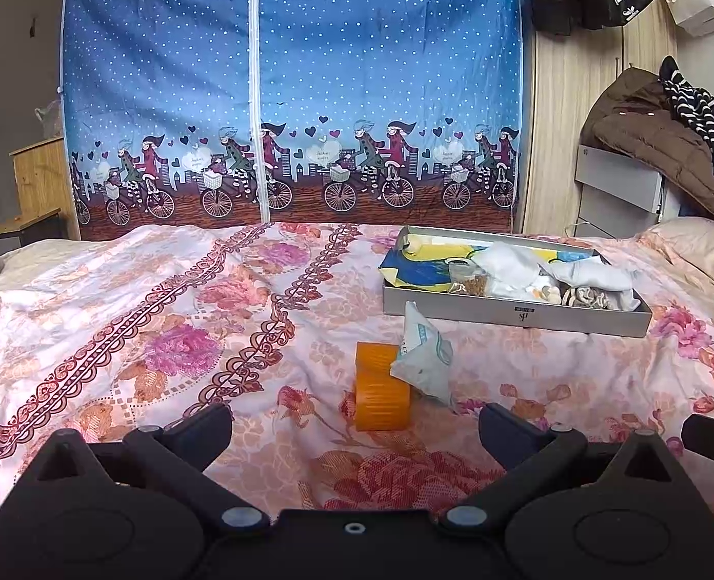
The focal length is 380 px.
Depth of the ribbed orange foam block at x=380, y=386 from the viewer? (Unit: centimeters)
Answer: 26.7 cm
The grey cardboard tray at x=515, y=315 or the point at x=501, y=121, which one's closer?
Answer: The grey cardboard tray at x=515, y=315
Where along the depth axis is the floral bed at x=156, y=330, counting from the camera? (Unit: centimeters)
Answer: 37.4 cm
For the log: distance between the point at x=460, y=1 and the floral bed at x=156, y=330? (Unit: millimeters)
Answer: 1153 mm
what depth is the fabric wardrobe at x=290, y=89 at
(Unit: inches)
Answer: 37.0 in
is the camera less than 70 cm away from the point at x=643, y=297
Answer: Yes
